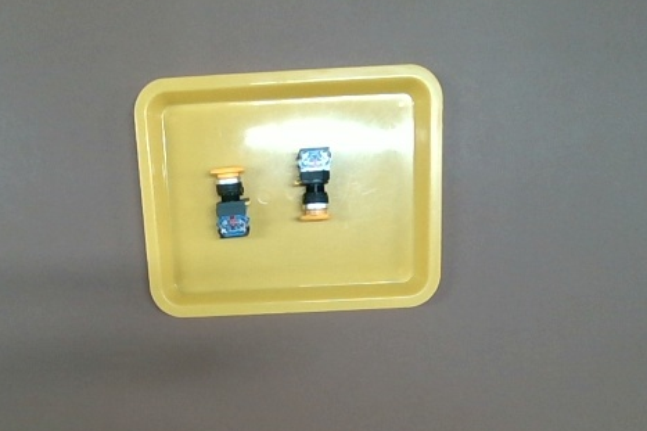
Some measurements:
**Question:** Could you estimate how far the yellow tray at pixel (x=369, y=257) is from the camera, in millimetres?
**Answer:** 633 mm

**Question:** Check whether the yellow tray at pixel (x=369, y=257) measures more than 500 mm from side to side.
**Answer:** nope

